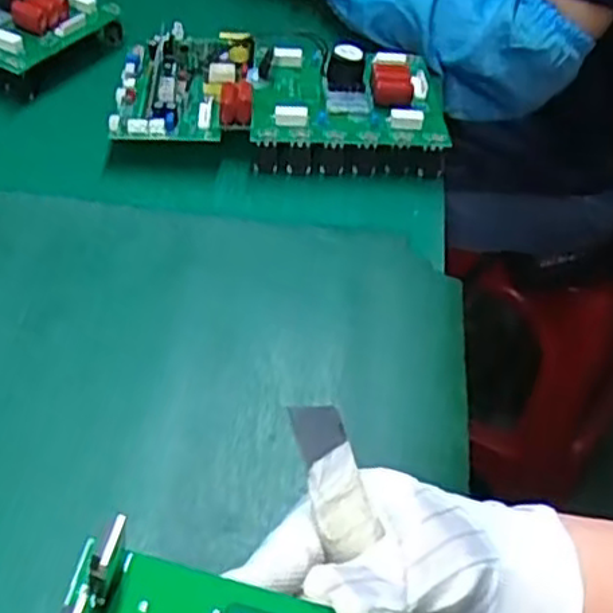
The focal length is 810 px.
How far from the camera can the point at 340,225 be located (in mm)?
517

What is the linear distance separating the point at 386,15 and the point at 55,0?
258mm

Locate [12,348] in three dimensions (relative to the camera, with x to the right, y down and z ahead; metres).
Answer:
(-0.155, 0.022, 0.426)

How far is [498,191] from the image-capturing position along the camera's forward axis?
813 mm

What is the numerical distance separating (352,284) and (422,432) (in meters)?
0.112

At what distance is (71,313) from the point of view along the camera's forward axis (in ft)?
1.461

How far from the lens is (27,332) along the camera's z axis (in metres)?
0.435

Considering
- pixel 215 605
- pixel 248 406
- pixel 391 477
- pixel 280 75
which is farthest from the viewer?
pixel 280 75

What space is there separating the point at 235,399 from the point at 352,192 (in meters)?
0.190

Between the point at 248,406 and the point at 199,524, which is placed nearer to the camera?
the point at 199,524

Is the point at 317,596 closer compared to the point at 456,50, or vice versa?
the point at 317,596

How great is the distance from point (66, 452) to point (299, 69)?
336 millimetres

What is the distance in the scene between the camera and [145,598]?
23.7 centimetres

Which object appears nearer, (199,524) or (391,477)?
(391,477)

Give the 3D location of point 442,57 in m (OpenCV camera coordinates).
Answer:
(0.111, -0.202, 0.648)

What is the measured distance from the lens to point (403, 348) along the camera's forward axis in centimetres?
44.7

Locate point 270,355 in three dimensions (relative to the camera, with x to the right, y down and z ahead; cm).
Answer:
(-1.9, 2.6, 43.2)

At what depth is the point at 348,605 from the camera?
0.242 m

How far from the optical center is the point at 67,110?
0.553 m

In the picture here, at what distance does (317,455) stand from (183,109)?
339 millimetres

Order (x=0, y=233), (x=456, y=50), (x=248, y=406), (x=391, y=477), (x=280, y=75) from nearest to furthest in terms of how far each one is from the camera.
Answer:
(x=391, y=477)
(x=248, y=406)
(x=0, y=233)
(x=280, y=75)
(x=456, y=50)

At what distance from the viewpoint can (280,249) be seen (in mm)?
500

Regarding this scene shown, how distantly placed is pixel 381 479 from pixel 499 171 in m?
0.557
